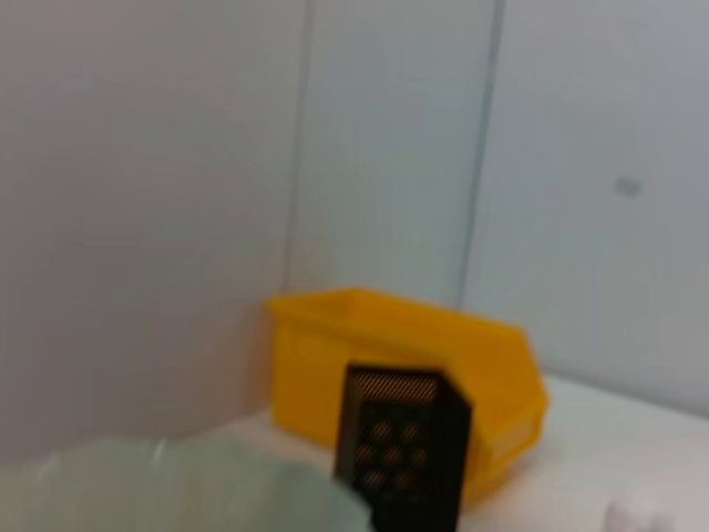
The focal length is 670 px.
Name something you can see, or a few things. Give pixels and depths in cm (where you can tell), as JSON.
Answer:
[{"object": "pen holder", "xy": [406, 448], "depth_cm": 41.5}, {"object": "trash can", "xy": [410, 337]}]

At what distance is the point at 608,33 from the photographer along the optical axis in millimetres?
866

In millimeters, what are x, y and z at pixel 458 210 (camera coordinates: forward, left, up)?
(936, -154, 82)

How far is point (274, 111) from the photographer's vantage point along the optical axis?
0.59 m

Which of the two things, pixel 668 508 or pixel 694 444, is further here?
pixel 694 444

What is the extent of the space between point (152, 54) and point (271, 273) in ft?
0.74

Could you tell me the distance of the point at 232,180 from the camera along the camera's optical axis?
22.00 inches

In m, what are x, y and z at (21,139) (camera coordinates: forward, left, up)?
(0.406, 0.194, 0.078)

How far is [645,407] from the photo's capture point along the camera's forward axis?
32.34 inches

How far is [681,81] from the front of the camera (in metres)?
0.83

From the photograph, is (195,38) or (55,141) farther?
(195,38)

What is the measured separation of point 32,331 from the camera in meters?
0.43

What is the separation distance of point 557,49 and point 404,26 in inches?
10.45

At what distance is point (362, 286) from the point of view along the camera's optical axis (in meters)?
0.76

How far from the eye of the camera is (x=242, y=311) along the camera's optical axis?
1.959 ft

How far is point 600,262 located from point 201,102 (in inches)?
23.13

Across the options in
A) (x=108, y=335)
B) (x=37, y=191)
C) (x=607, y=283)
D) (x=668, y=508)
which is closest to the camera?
(x=37, y=191)

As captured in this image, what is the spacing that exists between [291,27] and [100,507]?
0.41 m
